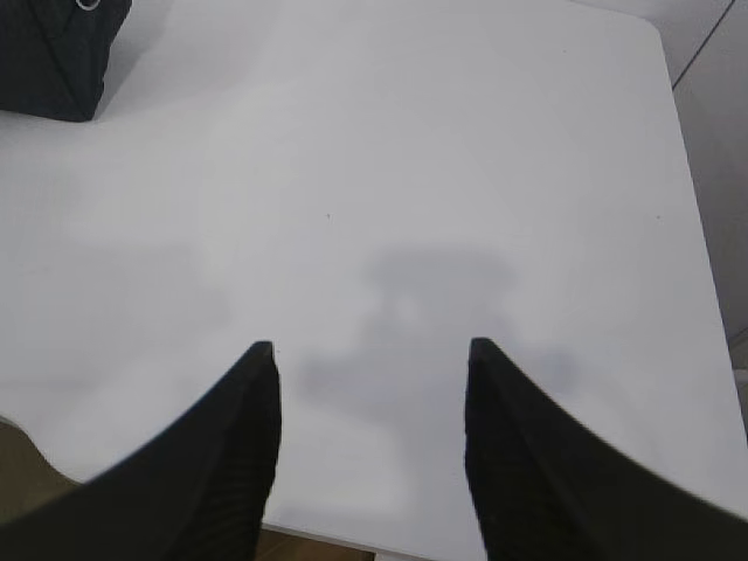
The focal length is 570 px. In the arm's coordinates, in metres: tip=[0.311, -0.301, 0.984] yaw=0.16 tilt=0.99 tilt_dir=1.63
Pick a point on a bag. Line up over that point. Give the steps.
Bag: pixel (55, 41)
Where the gripper would land: (298, 525)
Error right in the image ≈ -0.182 m
Error up in the image ≈ 0.291 m
Image right, in the arm's axes = (cos(yaw), sin(yaw)) = (cos(0.16), sin(0.16)) = (0.987, 0.159)
Image up, in the arm's axes = (-sin(yaw), cos(yaw)) = (-0.159, 0.987)
Move = error right · image right + error up · image up = -0.182 · (0.987, 0.159) + 0.291 · (-0.159, 0.987) = (-0.226, 0.258) m
Goal = tip + move = (0.311, -0.301) + (-0.226, 0.258) = (0.085, -0.043) m
Distance to move = √((-0.226)² + 0.258²) = 0.343 m
Lined up to begin with (within 0.02 m)? 0.343 ≥ 0.02, so no
